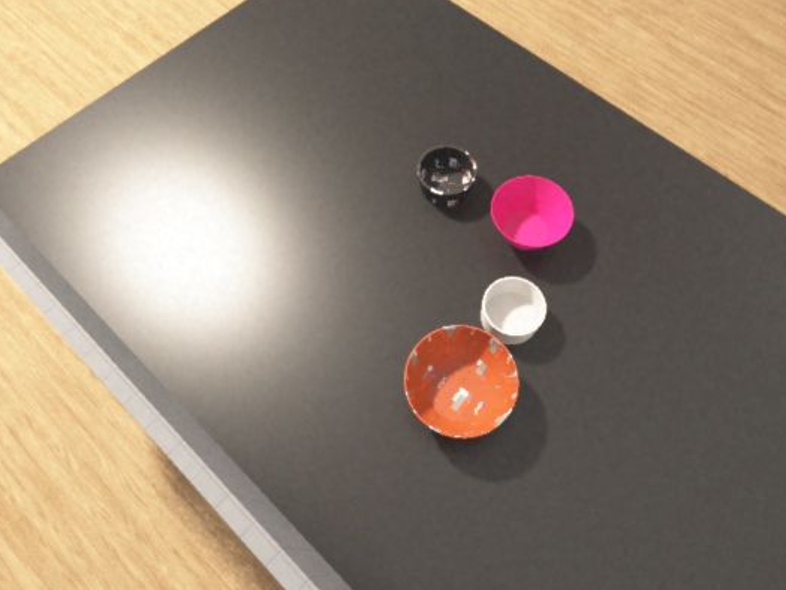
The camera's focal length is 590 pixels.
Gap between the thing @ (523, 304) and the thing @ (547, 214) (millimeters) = 49mm
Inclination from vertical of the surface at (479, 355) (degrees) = 41 degrees
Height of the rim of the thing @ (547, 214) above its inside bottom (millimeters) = 58mm
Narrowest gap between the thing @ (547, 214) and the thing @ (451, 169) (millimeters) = 44mm
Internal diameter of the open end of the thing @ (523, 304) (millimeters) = 84mm
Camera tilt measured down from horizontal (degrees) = 67 degrees
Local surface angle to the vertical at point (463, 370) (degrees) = 89 degrees
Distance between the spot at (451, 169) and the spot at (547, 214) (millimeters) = 175mm
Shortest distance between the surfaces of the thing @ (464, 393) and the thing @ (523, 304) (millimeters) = 20mm
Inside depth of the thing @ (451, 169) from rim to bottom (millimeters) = 43mm
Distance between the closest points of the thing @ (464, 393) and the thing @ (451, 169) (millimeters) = 221mm
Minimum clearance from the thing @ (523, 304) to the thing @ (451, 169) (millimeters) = 157mm
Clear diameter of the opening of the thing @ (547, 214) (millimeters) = 120mm
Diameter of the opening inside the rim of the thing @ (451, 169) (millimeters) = 86mm
